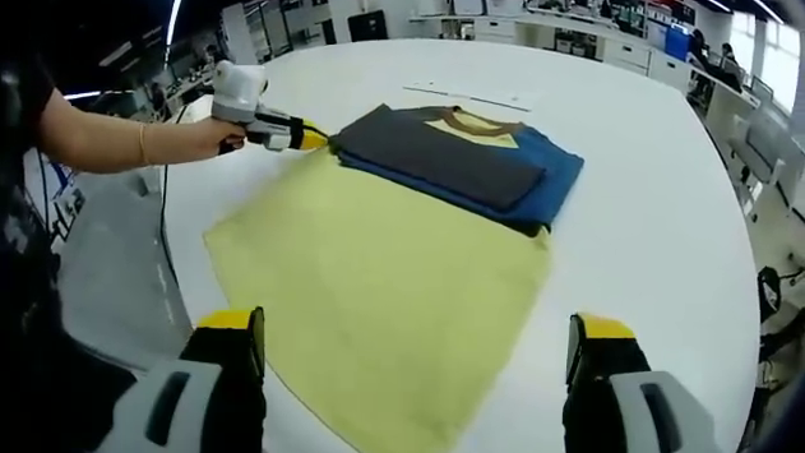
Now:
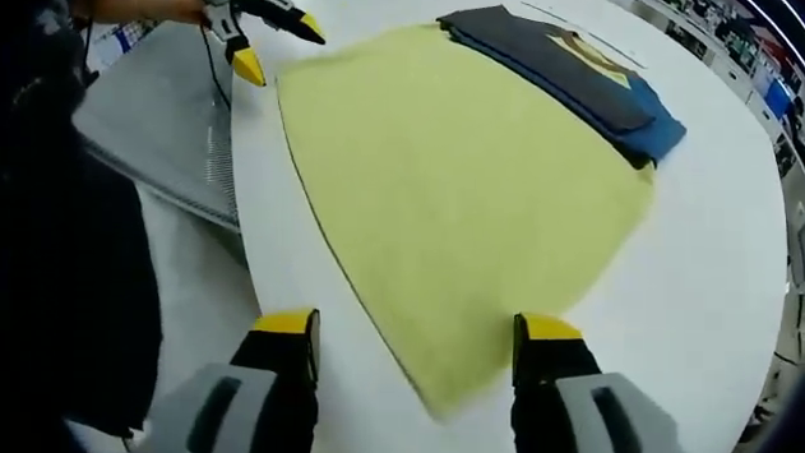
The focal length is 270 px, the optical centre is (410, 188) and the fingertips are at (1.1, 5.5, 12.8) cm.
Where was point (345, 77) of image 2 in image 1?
[259, 231]
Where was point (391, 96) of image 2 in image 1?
[300, 246]
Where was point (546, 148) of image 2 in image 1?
[438, 259]
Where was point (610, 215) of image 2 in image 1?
[508, 297]
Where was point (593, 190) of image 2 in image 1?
[487, 282]
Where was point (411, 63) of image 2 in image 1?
[311, 204]
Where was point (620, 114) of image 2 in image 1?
[506, 187]
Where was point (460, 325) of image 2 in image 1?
[405, 423]
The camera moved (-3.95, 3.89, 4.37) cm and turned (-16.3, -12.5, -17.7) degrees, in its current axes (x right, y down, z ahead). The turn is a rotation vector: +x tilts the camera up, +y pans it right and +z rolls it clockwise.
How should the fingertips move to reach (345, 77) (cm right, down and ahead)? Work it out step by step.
Same point in image 1: (259, 231)
Lens distortion: too large to triangulate
Depth ≈ 26.6 cm
Right of the camera ≈ -7.1 cm
Down from the camera ≈ -12.0 cm
Offset = (right, down, depth) − fingertips = (-7.1, -12.0, 26.6) − (1.1, 5.5, 12.8) = (-8.2, -17.5, 13.8) cm
Between the fingers? no
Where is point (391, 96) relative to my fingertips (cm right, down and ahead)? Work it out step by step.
Same point in image 1: (300, 246)
Lens distortion: too large to triangulate
Depth ≈ 23.6 cm
Right of the camera ≈ -1.8 cm
Down from the camera ≈ -8.4 cm
Offset = (right, down, depth) − fingertips = (-1.8, -8.4, 23.6) − (1.1, 5.5, 12.8) = (-2.9, -13.9, 10.8) cm
Between the fingers? no
